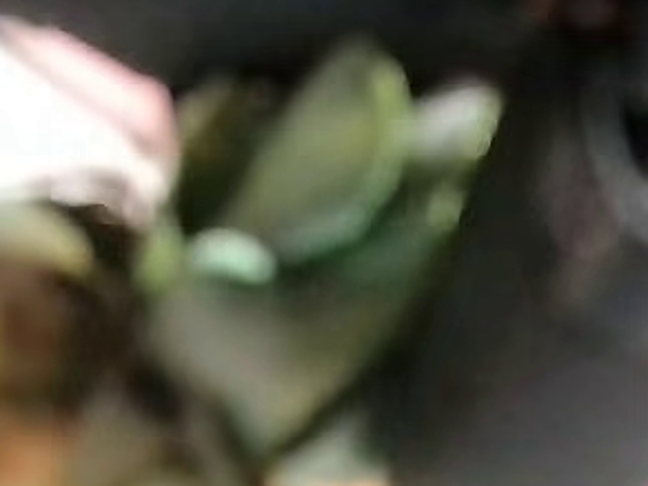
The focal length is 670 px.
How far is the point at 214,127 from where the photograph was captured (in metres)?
0.07

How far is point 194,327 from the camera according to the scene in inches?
2.81

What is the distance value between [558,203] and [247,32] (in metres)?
0.03

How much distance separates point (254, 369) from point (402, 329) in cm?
1.6

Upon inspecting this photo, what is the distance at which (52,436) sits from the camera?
71 mm

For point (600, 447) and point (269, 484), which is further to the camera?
point (269, 484)

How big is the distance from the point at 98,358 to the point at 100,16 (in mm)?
36

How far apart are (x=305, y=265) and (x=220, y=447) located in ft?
0.08

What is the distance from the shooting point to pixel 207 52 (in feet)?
0.22

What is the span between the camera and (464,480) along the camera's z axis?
0.06 m

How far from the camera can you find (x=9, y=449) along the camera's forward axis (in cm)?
6.9

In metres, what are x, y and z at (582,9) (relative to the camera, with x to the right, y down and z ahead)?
(0.020, -0.018, 0.053)

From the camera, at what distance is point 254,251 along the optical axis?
7.2cm

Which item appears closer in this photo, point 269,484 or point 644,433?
point 644,433

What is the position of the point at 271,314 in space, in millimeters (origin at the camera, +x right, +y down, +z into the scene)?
(-5, 7, 70)

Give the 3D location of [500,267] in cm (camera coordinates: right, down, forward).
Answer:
(1.3, 0.2, 5.0)

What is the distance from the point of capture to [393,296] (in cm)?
6.7

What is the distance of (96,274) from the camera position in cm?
7.9

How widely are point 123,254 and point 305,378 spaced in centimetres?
2.8

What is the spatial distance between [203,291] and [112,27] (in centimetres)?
2.7
